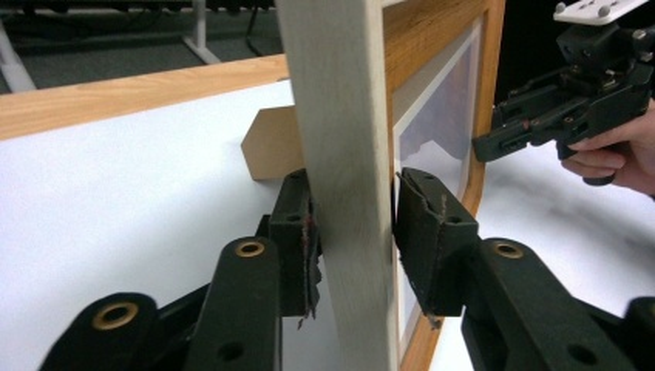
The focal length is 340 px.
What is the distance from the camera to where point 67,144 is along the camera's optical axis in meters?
0.263

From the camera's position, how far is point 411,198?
88 mm

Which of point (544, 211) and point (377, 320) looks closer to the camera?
point (377, 320)

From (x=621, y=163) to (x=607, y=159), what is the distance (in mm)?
11

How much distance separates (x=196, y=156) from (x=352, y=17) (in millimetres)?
251

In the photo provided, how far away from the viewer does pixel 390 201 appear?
0.088m

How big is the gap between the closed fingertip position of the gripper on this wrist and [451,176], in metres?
0.133

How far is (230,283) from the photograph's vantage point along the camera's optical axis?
0.204 ft

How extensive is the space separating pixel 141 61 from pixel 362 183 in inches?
69.53

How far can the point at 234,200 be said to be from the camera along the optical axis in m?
0.263

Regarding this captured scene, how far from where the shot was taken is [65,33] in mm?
1542

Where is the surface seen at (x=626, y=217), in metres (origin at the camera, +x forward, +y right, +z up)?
(0.387, 0.348, -0.036)

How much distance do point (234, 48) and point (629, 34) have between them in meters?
1.885

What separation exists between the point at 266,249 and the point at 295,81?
3.8 cm

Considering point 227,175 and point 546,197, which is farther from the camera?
point 546,197

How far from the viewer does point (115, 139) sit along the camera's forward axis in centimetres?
27.9

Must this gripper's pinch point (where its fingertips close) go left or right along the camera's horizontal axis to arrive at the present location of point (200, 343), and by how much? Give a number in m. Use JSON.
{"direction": "left", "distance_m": 0.029}

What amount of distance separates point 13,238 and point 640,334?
28.1 centimetres

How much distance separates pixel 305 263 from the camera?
80 millimetres

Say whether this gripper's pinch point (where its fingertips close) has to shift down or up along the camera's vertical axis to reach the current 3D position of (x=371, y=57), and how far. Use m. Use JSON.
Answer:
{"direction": "up", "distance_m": 0.034}

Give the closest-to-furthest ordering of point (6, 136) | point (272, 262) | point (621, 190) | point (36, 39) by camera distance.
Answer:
point (272, 262)
point (6, 136)
point (621, 190)
point (36, 39)

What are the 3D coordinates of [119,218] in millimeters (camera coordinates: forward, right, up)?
(227, -142, -22)

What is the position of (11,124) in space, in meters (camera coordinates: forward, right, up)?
(0.288, -0.273, 0.053)

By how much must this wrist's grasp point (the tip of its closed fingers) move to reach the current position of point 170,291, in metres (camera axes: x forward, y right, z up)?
(0.086, -0.104, -0.056)

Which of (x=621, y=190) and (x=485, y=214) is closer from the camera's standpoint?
(x=485, y=214)

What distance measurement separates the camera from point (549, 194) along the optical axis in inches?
15.08

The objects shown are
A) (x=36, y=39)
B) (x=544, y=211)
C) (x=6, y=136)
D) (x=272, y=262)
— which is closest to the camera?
(x=272, y=262)
